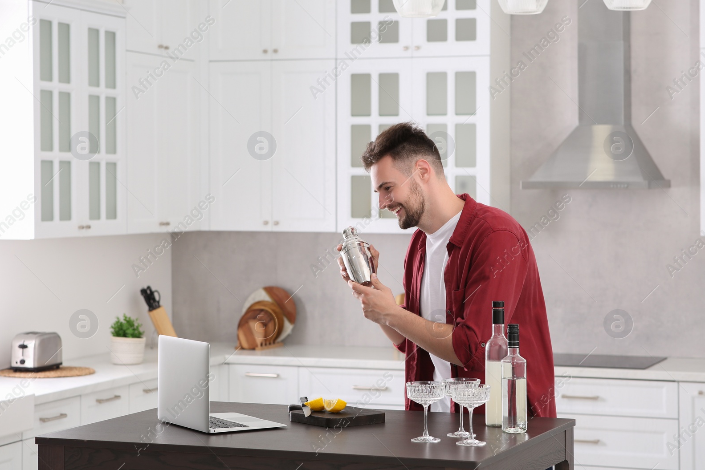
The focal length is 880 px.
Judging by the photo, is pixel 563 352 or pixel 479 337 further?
pixel 563 352

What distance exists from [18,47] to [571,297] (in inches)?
111

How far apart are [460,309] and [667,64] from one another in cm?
245

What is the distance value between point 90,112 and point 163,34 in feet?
2.17

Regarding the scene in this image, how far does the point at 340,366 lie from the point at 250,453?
7.63ft

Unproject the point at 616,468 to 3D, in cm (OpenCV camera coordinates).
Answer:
(115, 102, 384)

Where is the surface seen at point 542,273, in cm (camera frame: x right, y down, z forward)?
(96, 19, 443)

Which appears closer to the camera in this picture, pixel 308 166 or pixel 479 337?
pixel 479 337

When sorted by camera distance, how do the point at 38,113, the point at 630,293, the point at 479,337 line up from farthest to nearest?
1. the point at 630,293
2. the point at 38,113
3. the point at 479,337

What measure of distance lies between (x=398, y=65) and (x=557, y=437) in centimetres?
250

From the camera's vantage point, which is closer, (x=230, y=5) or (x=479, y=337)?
(x=479, y=337)

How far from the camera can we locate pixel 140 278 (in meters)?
4.77

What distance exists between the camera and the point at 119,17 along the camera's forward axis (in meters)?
3.99

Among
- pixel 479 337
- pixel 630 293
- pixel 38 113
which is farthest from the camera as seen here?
pixel 630 293

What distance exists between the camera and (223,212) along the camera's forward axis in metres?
4.51

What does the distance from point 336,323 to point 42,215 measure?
69.3 inches

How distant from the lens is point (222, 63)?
14.7 ft

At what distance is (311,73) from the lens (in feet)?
14.3

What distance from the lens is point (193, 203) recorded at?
14.8 feet

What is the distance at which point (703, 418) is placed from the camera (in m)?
3.72

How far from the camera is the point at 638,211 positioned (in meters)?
4.31

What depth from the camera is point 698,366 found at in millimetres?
3937

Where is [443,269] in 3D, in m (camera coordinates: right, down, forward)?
(0.26, 0.10, 2.50)
